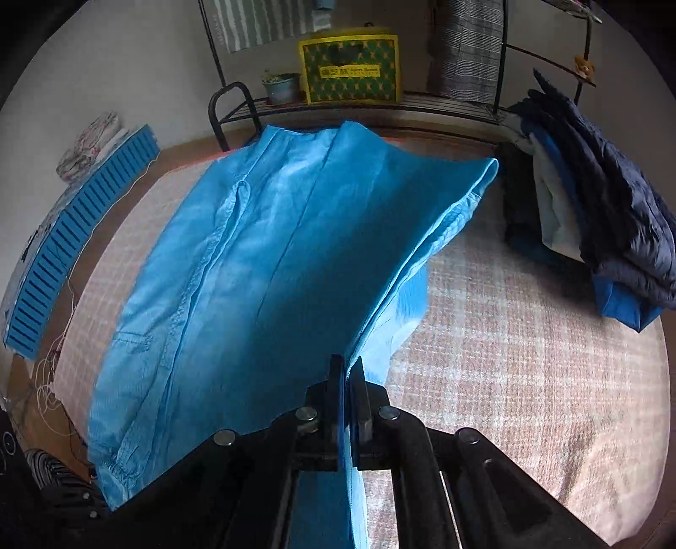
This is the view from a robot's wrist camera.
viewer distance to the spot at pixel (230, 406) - 8.0 inches.
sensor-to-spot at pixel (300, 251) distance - 11.2 inches.
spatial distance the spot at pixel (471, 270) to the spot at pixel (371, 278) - 4.4 inches.
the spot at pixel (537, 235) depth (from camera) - 8.9 inches.
